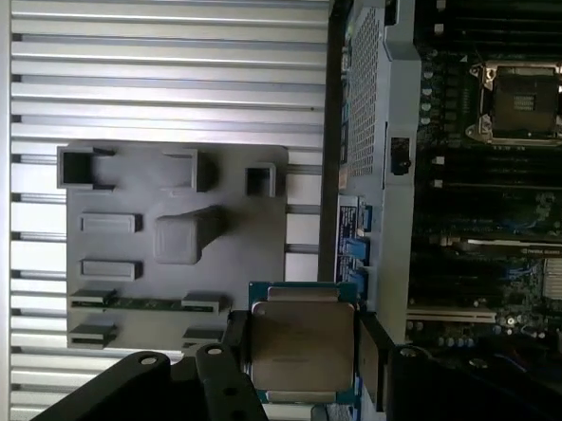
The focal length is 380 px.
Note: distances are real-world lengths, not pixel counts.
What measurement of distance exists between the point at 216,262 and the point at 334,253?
0.378 ft

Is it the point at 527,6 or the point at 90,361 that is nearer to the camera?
the point at 527,6

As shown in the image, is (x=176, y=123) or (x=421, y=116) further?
(x=176, y=123)

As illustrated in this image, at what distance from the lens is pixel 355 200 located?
35.3 centimetres

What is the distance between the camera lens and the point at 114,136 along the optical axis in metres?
0.369

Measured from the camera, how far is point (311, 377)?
0.515 ft

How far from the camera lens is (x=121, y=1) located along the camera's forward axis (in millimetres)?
361

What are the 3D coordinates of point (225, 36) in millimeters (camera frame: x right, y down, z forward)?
(-54, -170, 362)

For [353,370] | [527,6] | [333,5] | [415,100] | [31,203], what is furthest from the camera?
[31,203]

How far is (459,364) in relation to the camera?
4.29 inches

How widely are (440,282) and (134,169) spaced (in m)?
0.313

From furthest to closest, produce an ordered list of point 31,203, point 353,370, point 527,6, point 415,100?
point 31,203, point 527,6, point 415,100, point 353,370

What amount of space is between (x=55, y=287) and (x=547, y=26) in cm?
53.6

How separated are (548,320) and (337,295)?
31.2 centimetres

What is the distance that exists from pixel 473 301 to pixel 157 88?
14.45 inches

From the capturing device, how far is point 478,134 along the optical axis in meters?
0.346

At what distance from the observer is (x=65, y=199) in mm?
372

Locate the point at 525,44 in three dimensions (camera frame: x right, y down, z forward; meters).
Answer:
(0.223, -0.152, 0.342)

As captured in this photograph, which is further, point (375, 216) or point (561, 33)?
point (561, 33)

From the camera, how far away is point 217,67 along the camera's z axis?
1.196 ft

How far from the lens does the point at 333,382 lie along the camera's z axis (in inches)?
6.19

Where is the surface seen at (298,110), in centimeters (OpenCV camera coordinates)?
(1.7, -9.8, 36.6)

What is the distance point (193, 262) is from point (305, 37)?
0.822ft
